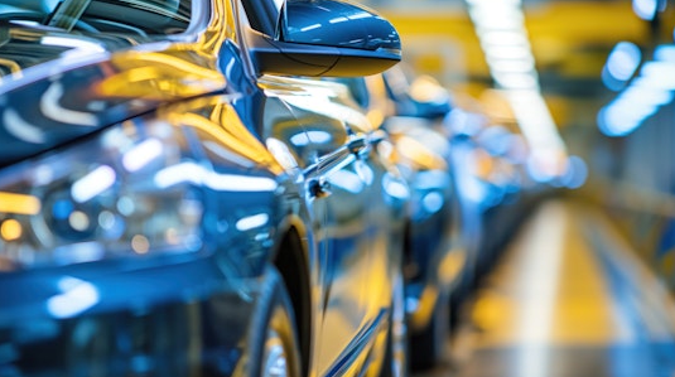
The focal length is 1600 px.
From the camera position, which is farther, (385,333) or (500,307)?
(500,307)

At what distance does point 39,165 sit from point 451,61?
83.4ft

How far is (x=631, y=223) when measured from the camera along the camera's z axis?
2553 centimetres

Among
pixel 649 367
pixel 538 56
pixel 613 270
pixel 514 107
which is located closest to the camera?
pixel 649 367

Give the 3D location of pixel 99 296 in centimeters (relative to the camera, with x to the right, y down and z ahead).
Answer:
(-35, 16, 231)

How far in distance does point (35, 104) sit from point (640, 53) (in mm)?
28161

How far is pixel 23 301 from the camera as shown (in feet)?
7.46

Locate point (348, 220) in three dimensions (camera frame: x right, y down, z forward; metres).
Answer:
(0.03, 0.09, 4.31)

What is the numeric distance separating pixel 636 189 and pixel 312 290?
2897 cm

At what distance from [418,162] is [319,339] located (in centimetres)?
494

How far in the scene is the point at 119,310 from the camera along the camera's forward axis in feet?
7.66

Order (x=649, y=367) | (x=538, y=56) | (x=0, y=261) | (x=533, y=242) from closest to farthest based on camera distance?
(x=0, y=261) < (x=649, y=367) < (x=533, y=242) < (x=538, y=56)

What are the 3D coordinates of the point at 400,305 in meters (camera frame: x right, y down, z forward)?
(0.23, 0.43, 5.82)

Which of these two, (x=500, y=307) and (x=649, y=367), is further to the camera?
(x=500, y=307)

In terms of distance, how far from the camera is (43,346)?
2262 millimetres

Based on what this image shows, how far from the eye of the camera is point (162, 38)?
3289 mm

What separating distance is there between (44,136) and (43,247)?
0.87 feet

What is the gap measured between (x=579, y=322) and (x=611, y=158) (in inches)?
2389

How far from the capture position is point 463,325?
11.3m

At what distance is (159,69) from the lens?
2955 millimetres

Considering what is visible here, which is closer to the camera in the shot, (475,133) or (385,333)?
(385,333)

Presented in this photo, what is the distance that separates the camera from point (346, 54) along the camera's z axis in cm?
381

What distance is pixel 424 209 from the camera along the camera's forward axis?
8.40 meters
